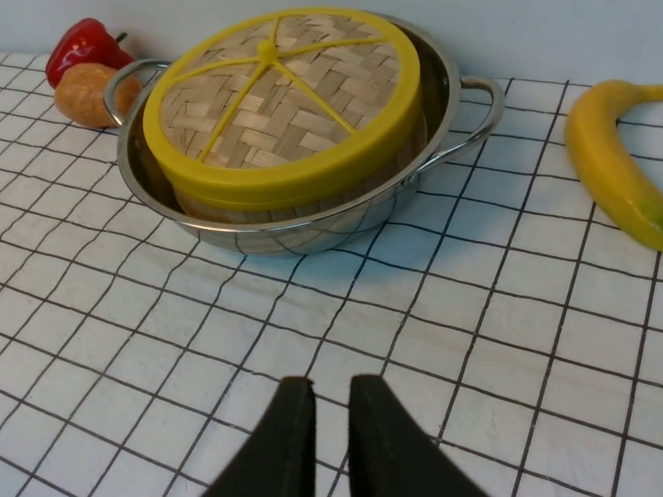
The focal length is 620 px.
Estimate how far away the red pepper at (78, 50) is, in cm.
67.5
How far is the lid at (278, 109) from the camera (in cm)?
47.3
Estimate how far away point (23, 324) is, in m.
0.524
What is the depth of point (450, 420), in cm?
38.1
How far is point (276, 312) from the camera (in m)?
0.464
